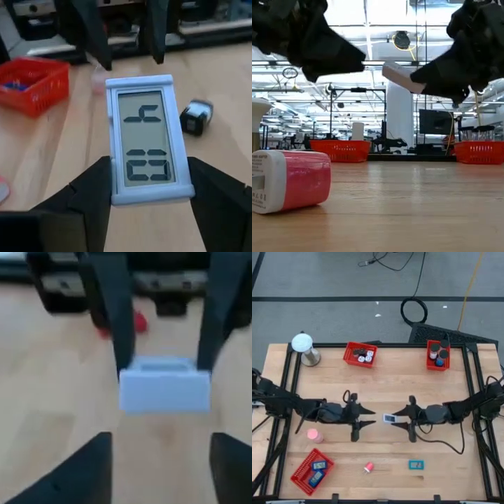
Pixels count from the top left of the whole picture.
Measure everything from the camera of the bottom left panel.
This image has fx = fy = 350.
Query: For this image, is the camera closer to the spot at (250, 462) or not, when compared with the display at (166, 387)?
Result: yes
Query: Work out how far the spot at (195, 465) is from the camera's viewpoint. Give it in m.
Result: Roughly 0.287m.
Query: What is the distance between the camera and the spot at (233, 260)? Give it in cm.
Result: Somewhere near 18.7cm.
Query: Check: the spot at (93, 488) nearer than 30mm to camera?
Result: no
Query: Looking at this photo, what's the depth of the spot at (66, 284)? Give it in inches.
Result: Roughly 9.2in.
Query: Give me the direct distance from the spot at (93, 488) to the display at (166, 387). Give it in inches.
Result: Around 2.5in.
